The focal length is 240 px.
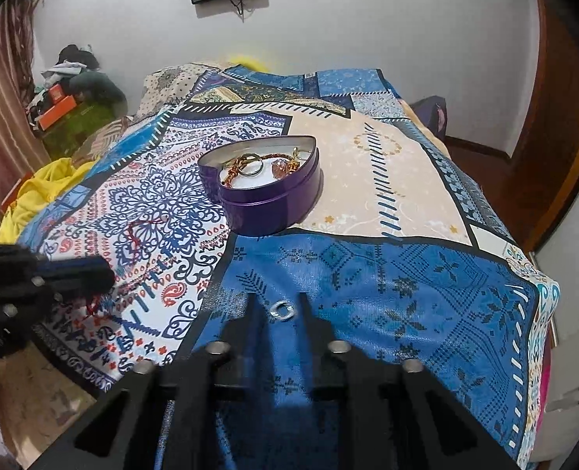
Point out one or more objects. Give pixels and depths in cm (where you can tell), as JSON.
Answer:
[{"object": "patchwork bedspread", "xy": [379, 178], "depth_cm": 19.3}, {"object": "small silver ring", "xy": [281, 310]}]

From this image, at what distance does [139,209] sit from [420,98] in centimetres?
163.8

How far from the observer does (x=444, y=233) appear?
140 millimetres

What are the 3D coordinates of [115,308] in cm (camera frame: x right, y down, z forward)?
(-10.8, 4.6, 11.7)

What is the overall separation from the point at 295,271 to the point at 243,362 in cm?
6.6

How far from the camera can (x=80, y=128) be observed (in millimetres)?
983

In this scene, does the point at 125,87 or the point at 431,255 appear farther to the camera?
the point at 125,87

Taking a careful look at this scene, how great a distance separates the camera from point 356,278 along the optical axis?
0.118 meters

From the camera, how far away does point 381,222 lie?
0.153m

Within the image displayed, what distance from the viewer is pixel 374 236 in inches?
5.68

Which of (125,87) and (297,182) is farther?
(125,87)

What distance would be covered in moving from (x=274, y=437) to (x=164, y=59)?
1.731m

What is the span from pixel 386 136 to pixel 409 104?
1390mm

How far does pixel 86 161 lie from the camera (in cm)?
73.1

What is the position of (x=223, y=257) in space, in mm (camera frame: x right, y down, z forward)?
(-41, 14, 146)

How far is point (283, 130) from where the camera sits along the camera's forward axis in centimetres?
27.0

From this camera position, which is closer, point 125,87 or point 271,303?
point 271,303

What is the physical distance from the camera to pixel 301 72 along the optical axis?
1174 millimetres
